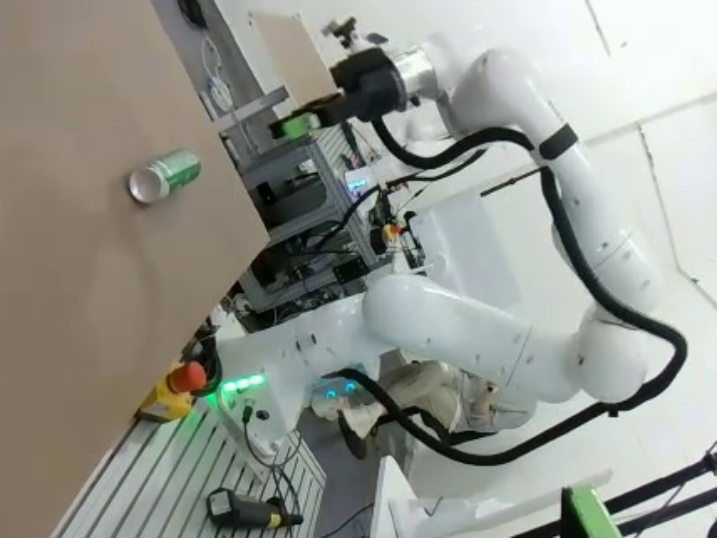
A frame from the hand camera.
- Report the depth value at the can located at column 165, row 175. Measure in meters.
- about 0.724 m
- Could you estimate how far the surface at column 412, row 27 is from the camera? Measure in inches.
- about 161.5 in
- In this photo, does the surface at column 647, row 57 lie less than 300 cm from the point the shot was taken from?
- no
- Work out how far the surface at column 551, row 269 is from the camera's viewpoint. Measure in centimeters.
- about 440.1 cm
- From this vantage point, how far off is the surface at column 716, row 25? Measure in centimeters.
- about 351.4 cm
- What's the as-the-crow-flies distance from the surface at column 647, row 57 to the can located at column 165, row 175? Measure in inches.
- about 158.4 in
